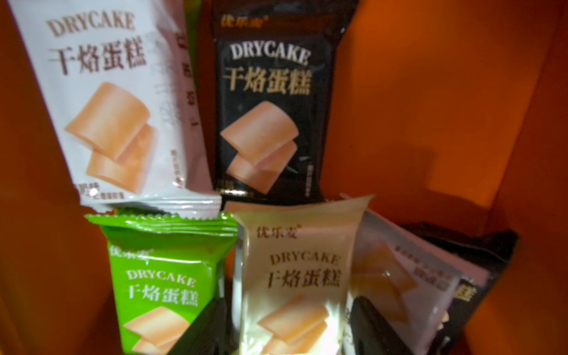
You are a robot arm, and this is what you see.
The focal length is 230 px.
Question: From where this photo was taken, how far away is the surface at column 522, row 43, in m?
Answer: 0.09 m.

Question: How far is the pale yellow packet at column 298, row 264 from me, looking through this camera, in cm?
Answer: 9 cm.

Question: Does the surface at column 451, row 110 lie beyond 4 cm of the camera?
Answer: Yes.

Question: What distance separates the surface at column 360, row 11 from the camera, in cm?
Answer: 9 cm.

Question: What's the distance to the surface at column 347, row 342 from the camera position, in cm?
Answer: 10 cm.

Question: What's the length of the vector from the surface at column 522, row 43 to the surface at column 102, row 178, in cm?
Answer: 16 cm.

